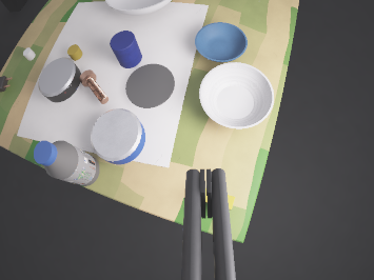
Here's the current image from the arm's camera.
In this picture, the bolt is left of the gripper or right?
left
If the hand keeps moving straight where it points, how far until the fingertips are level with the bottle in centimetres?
13.2
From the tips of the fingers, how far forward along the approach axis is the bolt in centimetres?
30.4
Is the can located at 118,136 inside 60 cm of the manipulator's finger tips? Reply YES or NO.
YES
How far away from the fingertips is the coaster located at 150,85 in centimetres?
33.0
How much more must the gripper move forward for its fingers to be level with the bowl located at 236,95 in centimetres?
29.0
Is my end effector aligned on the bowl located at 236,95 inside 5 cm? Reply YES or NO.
NO
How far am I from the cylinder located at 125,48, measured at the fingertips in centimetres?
33.5
